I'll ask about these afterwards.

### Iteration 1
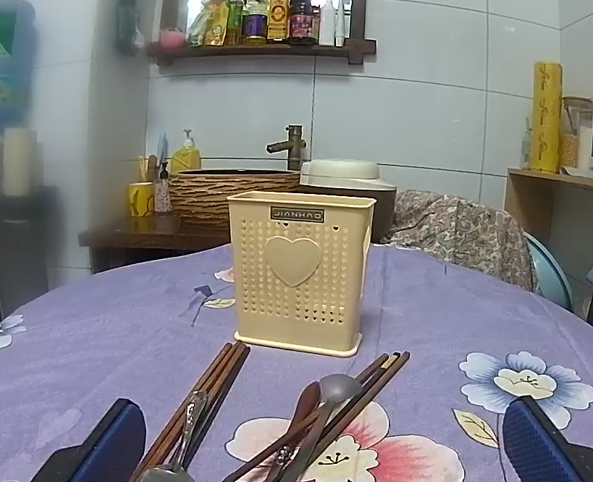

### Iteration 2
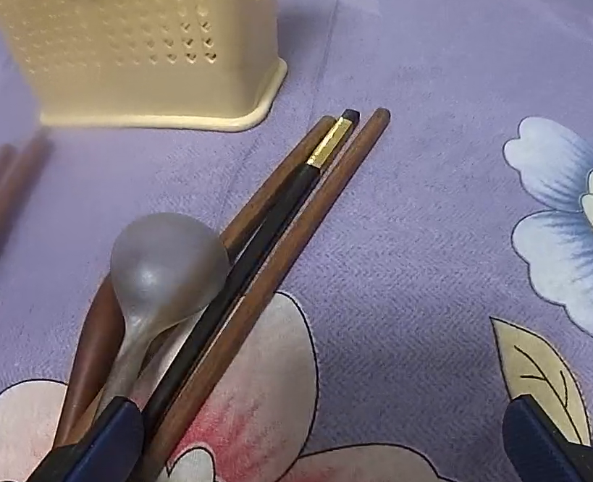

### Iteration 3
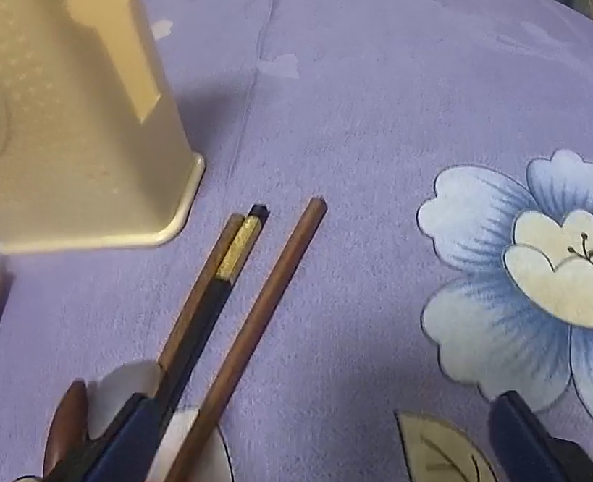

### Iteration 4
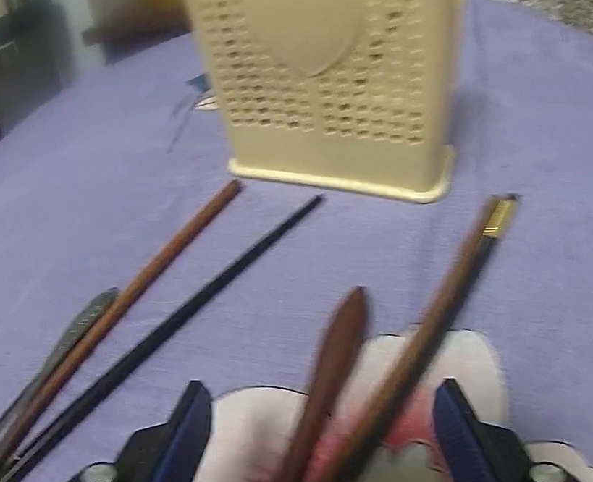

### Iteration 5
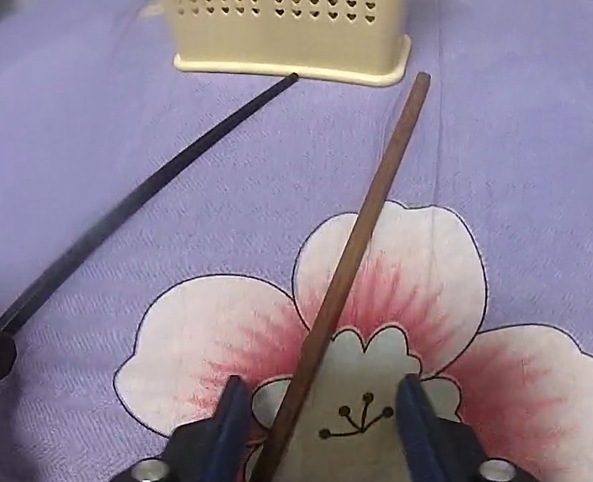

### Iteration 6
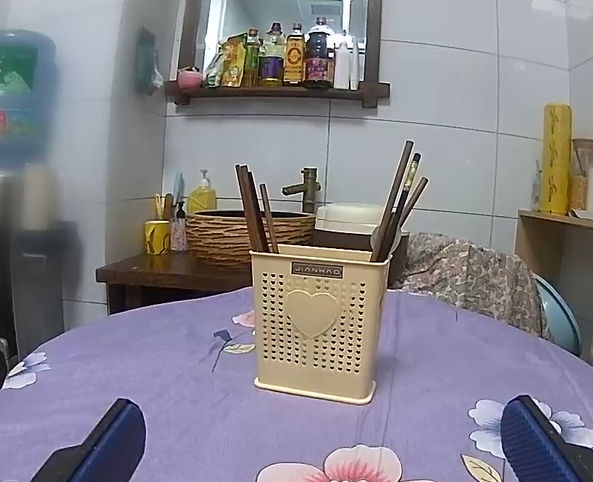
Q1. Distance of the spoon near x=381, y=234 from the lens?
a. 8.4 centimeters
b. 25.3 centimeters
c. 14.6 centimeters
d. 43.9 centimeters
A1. d

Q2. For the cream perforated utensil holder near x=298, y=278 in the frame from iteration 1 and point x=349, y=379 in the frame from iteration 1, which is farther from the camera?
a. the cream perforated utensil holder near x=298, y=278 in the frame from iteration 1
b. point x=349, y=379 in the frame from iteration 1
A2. a

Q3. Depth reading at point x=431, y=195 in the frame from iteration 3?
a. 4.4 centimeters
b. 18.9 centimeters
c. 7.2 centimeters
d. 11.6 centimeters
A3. b

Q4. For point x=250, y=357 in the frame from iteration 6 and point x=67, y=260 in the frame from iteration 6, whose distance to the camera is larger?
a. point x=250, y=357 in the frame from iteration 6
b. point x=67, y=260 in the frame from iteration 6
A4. b

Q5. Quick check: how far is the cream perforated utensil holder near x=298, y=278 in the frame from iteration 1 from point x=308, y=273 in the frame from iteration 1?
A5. 1.2 centimeters

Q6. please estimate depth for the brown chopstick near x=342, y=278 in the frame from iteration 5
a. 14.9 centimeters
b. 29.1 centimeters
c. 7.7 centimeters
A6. a

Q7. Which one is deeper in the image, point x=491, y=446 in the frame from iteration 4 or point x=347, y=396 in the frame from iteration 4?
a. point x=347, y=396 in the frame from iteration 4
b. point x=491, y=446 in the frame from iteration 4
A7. a

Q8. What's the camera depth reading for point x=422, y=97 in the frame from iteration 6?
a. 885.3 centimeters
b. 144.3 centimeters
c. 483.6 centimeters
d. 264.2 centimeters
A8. b

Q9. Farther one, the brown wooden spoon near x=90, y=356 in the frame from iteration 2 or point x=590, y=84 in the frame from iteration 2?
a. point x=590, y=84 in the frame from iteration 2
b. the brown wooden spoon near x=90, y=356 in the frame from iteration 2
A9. a

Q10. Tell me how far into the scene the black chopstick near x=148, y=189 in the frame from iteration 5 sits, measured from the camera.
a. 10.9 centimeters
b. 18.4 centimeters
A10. b

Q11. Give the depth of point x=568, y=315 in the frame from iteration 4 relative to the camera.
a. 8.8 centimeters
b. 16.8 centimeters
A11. b

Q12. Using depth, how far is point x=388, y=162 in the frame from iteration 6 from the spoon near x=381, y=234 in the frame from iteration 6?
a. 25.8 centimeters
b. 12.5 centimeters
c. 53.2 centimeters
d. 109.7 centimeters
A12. d

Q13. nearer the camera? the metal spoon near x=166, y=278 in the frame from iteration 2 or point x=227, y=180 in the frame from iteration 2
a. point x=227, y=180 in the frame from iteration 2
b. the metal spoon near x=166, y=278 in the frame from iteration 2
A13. b

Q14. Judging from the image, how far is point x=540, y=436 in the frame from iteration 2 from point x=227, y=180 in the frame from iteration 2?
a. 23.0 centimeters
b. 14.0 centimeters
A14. b

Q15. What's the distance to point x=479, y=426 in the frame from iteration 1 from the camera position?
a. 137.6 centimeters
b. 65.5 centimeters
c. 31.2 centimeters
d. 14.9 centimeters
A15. c

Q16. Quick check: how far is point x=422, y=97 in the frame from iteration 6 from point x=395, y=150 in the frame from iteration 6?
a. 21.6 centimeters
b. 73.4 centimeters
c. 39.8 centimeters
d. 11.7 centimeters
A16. a

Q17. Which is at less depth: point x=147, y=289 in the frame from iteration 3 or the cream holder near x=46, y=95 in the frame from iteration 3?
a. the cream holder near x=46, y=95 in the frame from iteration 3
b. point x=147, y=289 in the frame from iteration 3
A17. a

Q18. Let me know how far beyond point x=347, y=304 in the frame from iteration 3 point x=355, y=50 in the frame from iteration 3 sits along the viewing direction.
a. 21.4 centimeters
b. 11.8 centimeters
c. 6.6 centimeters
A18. b

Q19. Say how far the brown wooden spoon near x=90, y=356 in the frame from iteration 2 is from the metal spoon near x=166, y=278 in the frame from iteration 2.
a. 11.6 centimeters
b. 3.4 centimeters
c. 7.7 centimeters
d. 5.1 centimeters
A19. b

